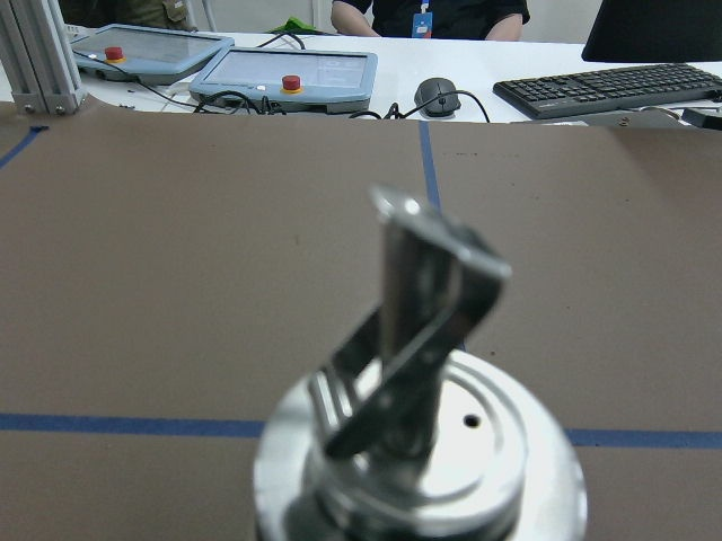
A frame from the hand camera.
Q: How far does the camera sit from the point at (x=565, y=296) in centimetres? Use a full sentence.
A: The point at (x=565, y=296) has a depth from the camera of 36.5 centimeters.
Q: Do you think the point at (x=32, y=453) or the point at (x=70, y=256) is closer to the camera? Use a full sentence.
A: Between the point at (x=32, y=453) and the point at (x=70, y=256), the one that comes first in depth is the point at (x=32, y=453).
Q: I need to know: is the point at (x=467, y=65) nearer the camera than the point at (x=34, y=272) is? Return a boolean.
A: False
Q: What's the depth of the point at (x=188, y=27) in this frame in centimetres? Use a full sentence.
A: The distance from the camera to the point at (x=188, y=27) is 154.5 centimeters.
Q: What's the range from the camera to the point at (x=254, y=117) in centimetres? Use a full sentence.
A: The picture puts the point at (x=254, y=117) at a depth of 57.7 centimeters.
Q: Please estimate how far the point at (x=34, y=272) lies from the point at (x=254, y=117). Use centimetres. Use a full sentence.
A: The actual distance between the point at (x=34, y=272) and the point at (x=254, y=117) is close to 29.2 centimeters.
